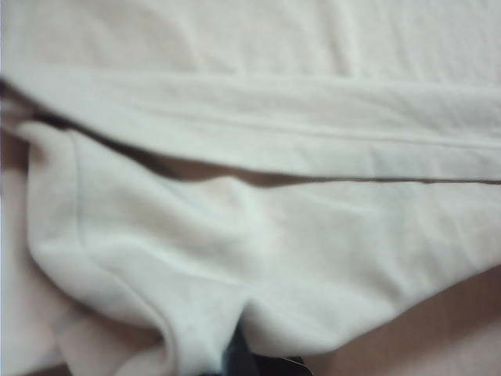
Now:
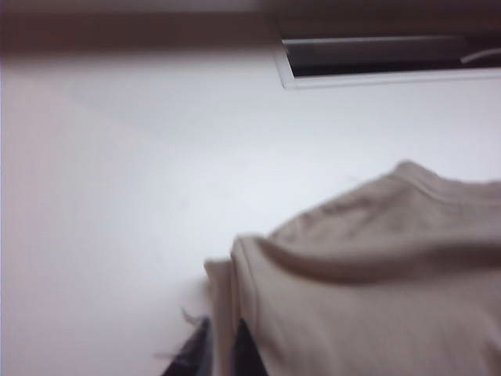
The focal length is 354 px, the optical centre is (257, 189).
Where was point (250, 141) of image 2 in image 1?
out of view
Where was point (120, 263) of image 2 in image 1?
out of view
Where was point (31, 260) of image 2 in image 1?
out of view
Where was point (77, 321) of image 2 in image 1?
out of view
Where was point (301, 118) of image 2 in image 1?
out of view
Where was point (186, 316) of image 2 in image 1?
out of view
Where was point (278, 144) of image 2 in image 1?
out of view
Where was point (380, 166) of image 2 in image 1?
out of view
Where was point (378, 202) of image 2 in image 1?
out of view
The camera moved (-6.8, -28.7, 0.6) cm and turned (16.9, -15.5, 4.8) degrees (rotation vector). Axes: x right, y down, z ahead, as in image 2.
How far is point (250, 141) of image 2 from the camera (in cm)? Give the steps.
Match in image 1: out of view, so can't triangulate
Depth ~ 32.3 cm
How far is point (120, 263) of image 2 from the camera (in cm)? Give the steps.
Match in image 1: out of view, so can't triangulate
Depth ~ 25.9 cm
